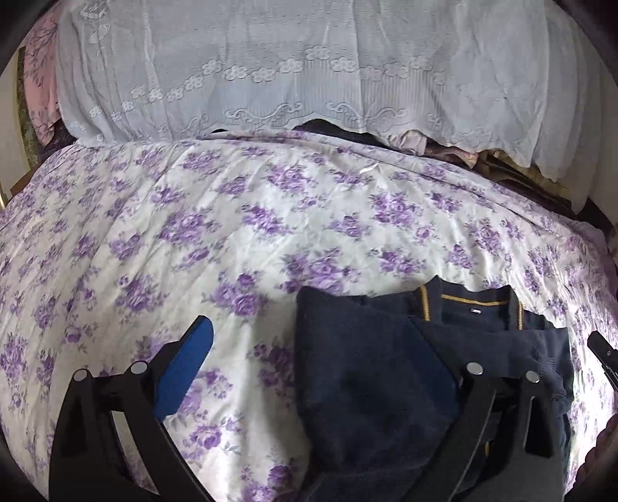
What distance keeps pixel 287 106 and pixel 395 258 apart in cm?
40.3

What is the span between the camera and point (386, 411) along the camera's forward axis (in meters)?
0.130

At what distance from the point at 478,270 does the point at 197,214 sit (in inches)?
14.43

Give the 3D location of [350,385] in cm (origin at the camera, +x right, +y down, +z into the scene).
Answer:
(3.0, 9.0, 14.4)

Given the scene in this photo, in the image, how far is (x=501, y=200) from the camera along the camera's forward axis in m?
0.332

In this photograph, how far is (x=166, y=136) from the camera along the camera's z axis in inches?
19.52

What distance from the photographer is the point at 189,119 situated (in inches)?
18.37

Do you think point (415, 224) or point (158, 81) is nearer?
point (415, 224)

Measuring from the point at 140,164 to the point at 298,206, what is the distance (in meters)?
0.345

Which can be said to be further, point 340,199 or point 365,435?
point 340,199

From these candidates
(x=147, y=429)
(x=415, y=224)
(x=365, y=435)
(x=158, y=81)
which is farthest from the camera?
(x=158, y=81)

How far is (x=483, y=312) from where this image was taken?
0.685 feet

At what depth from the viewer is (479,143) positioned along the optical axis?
399 mm

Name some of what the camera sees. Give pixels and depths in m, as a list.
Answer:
- floral bedsheet (239, 216): 0.261 m

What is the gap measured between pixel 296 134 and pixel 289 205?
0.201m

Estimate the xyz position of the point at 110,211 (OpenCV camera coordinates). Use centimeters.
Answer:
(-29.8, -6.5, 26.7)

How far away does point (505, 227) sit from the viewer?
1.003 feet

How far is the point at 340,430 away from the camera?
0.120 metres
